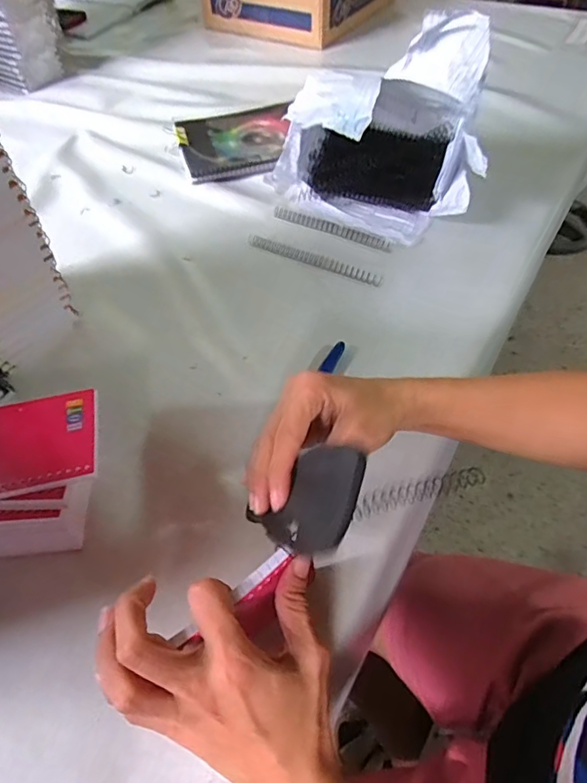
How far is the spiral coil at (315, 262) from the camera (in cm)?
56.4
